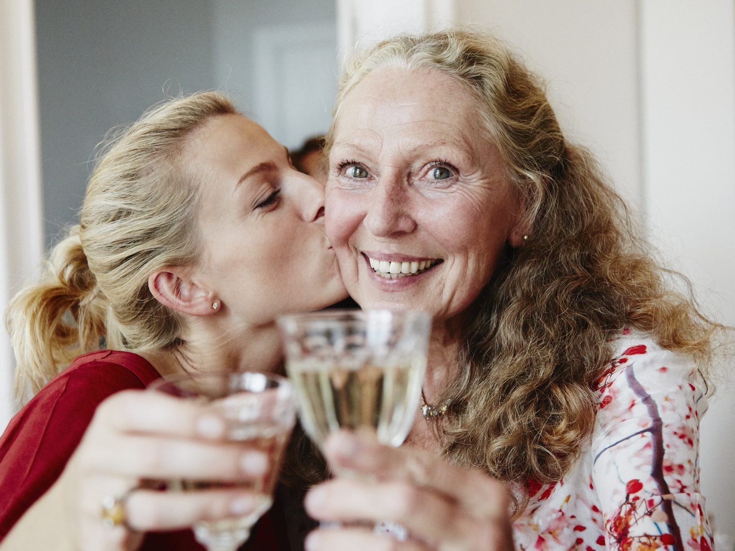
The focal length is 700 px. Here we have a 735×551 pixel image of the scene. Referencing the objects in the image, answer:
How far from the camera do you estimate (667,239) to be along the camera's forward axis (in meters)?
2.98

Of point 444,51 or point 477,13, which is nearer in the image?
point 444,51

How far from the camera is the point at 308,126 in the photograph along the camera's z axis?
2.96 m

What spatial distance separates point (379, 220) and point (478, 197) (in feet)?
0.76

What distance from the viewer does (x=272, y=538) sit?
59.9 inches

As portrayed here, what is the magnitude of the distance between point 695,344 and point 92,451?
121 cm

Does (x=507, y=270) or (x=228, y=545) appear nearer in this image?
(x=228, y=545)

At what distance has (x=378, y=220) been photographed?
53.8 inches

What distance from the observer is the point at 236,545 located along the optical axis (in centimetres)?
69

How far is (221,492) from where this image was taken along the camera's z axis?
65 cm

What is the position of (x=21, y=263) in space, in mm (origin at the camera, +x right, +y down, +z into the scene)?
(-1136, -38, 2293)

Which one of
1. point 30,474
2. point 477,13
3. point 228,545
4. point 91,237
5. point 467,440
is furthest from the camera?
point 477,13

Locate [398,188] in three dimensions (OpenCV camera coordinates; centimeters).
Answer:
(6, -18, 141)

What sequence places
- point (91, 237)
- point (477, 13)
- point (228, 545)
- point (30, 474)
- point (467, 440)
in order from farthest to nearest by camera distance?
point (477, 13) > point (91, 237) > point (467, 440) > point (30, 474) > point (228, 545)

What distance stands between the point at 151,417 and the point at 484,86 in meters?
1.07

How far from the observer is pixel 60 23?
2.45 meters

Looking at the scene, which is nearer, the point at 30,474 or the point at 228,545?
the point at 228,545

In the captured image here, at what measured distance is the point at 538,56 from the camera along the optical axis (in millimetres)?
2788

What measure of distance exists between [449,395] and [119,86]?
175 centimetres

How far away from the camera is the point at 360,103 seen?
148cm

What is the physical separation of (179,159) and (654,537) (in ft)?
4.08

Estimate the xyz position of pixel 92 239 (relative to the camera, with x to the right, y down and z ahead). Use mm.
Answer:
(-671, -87, 1703)

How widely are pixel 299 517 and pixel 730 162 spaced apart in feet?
7.88
